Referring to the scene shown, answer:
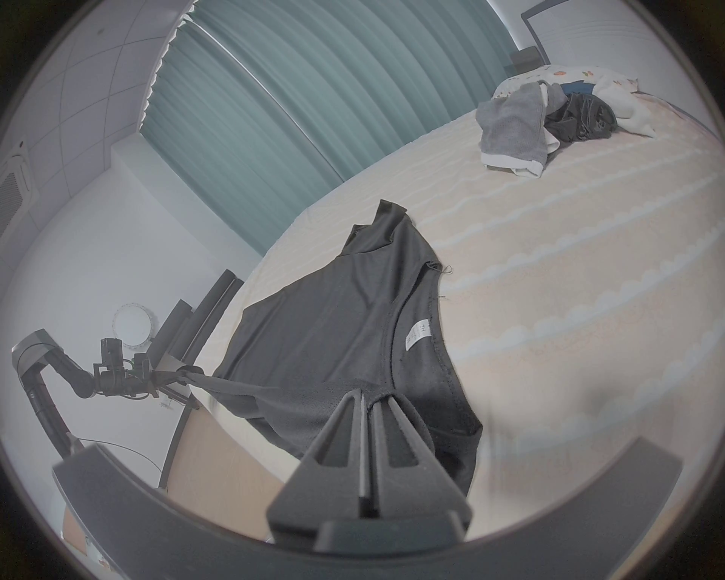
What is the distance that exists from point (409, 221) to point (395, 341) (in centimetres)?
21.5

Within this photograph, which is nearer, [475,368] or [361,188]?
[475,368]

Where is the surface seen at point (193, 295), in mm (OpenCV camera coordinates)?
(-1951, 60, 1827)

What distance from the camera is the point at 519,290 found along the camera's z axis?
0.147 metres

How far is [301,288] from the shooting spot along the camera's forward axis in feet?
1.393

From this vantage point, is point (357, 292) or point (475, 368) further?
point (357, 292)

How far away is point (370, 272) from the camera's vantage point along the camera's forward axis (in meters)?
0.300

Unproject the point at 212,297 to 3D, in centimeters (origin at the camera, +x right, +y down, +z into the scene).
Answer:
(-174.9, 9.1, 193.4)

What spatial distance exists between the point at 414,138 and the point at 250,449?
1781 millimetres

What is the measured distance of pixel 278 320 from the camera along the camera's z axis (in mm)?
401

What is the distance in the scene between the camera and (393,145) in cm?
128.5

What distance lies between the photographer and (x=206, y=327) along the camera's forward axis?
5.867 feet

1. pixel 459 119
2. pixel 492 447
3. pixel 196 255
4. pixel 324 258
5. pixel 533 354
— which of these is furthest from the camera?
pixel 196 255

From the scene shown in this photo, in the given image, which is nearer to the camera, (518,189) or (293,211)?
(518,189)

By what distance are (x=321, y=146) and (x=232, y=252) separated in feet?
5.668

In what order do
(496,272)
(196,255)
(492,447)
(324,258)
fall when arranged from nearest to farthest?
(492,447)
(496,272)
(324,258)
(196,255)

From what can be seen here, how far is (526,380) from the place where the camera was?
0.341 ft

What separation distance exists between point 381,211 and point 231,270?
248.4 centimetres

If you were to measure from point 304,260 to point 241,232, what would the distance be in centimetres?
235.3

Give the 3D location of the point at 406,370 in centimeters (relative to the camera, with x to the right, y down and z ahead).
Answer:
(3.9, 7.2, 16.4)

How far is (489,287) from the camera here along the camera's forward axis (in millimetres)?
170

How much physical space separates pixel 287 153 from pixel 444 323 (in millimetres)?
1946

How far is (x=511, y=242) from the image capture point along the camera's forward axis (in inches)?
7.11
